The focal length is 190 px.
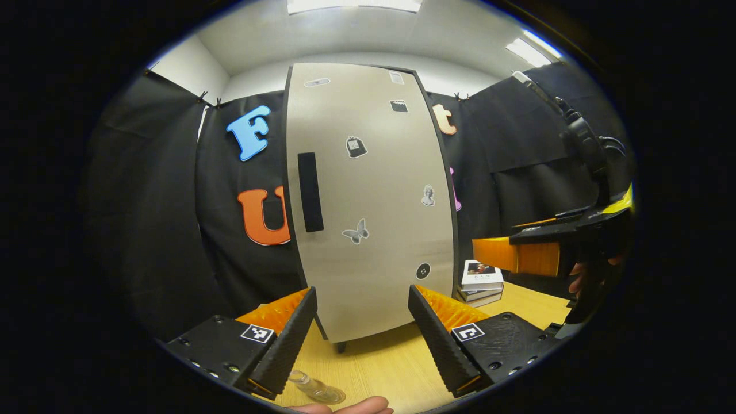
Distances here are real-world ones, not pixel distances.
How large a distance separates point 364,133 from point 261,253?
2.315 feet

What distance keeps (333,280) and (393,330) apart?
0.368 meters

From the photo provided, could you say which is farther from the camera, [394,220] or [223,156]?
[223,156]

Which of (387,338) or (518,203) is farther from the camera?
(518,203)

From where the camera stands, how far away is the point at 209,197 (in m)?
0.659

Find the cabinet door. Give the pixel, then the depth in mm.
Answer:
(374, 201), 370 mm

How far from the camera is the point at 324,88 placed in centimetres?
34.9

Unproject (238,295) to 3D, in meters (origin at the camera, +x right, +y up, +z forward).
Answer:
(-0.635, -0.492, 0.661)

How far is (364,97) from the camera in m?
0.372

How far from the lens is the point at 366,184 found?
36.7 cm

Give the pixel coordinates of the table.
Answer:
(379, 367)

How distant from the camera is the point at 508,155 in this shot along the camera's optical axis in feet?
2.857

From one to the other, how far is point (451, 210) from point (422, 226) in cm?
9.3

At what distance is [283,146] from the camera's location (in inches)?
13.10

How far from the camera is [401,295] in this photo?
38.1cm

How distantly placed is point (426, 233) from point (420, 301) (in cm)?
29.4

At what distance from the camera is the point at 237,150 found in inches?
28.54

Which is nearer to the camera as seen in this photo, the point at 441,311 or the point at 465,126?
the point at 441,311

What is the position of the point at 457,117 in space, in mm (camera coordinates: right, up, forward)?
(644, 724, 1013)
